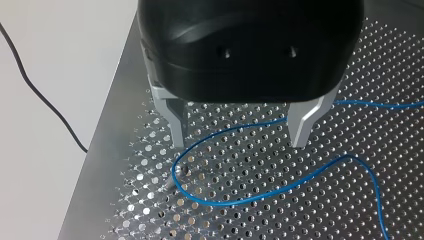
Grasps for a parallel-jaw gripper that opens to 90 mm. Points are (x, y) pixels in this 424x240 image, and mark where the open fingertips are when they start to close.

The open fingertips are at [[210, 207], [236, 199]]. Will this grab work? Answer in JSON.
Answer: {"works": false, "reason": "too_narrow"}

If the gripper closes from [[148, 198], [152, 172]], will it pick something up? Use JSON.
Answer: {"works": false, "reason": "misses"}

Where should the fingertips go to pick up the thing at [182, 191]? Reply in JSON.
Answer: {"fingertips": [[258, 209], [261, 184]]}

